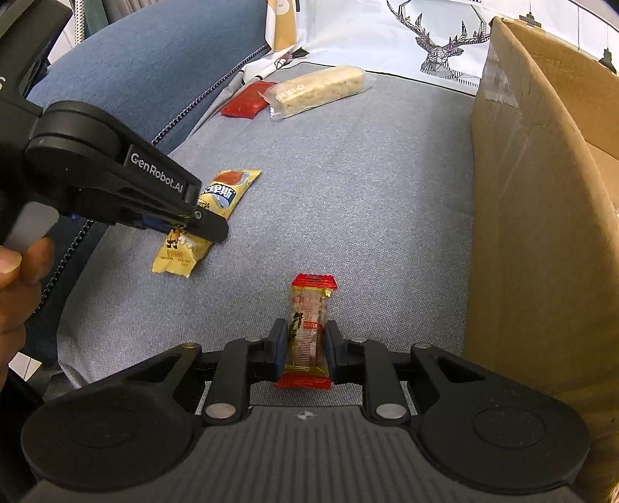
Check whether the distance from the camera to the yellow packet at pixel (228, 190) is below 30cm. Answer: Yes.
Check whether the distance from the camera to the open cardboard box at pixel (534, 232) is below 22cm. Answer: Yes.
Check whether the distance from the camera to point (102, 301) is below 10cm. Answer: No.
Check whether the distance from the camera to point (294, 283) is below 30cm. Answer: Yes.
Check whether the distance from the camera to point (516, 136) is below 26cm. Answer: Yes.
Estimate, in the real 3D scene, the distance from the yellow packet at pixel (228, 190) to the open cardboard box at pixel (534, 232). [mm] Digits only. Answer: 203
